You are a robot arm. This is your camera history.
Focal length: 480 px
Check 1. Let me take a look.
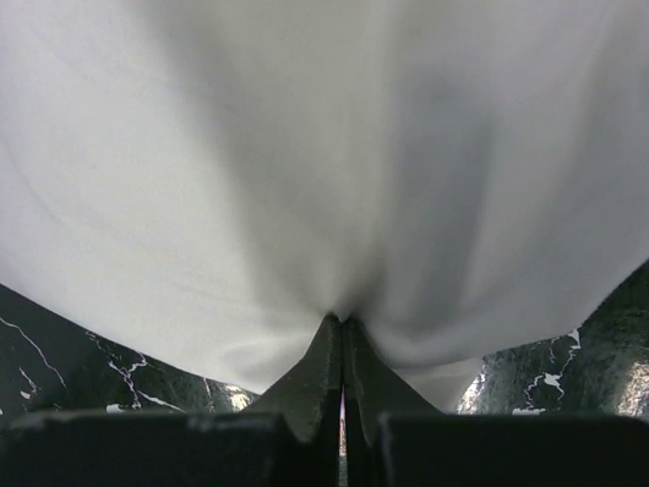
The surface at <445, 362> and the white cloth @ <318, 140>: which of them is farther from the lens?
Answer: The surface at <445, 362>.
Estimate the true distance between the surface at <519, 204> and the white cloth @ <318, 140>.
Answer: Roughly 0.054 m.
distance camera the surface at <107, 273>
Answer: Roughly 0.164 m.
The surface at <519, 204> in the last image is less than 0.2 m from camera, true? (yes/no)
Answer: Yes.
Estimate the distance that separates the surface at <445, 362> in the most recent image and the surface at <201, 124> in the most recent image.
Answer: Roughly 0.101 m.
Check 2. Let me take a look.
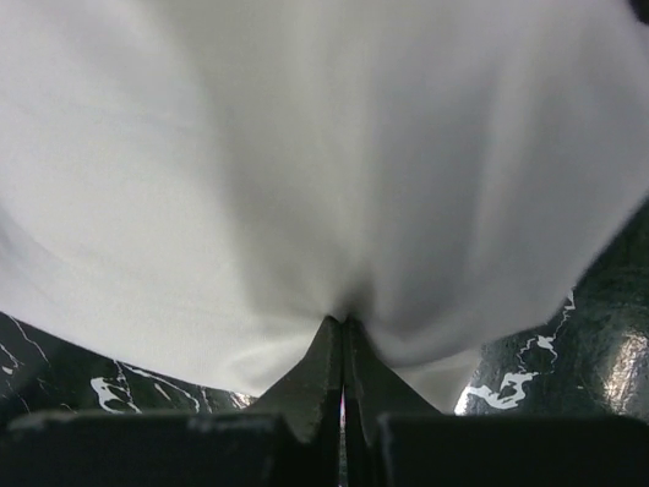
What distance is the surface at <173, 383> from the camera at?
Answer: Roughly 0.217 m.
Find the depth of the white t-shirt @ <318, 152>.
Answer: Roughly 0.125 m.
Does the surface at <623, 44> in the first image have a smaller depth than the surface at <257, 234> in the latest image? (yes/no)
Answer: Yes.
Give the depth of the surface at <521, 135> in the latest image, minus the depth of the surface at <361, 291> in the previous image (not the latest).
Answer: -0.029 m.
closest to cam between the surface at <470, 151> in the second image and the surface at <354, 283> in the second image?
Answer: The surface at <470, 151> in the second image.
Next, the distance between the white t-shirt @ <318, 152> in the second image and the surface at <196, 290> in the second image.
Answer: Roughly 0.062 m.
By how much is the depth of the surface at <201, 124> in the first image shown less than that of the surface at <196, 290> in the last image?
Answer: 0.022 m.
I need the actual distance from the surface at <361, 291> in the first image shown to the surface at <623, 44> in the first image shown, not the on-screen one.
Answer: Roughly 0.086 m.
